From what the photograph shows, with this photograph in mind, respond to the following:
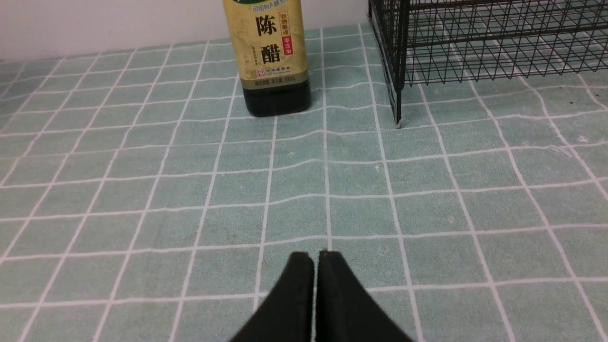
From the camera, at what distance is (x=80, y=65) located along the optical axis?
0.535 m

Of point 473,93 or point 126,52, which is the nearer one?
point 473,93

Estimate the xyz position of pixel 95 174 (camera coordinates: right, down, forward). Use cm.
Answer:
(-17.7, -0.2, 36.3)

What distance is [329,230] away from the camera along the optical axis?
290 mm

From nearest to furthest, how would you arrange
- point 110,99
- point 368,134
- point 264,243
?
point 264,243, point 368,134, point 110,99

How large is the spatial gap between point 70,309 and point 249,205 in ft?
0.424

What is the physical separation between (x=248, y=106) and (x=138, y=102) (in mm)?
135

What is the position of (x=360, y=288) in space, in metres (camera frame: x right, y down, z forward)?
(0.012, 0.025, 0.094)

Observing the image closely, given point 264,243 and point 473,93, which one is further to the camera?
point 473,93

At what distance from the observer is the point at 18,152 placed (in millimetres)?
397

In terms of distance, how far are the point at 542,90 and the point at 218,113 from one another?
304 mm

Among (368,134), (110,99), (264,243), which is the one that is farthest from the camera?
(110,99)

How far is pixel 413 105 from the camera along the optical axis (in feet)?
1.297

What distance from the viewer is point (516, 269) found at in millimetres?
255

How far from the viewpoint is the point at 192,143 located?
1.256ft

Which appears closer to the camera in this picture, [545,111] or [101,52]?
[545,111]

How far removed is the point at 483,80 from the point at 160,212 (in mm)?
319

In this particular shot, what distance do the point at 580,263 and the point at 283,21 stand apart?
26.6 centimetres

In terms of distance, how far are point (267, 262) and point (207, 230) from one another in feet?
0.179

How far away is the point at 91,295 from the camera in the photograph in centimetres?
26.8

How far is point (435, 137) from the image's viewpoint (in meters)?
0.357

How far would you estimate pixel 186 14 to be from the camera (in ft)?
1.765

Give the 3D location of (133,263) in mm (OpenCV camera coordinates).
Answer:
(-114, 57, 284)
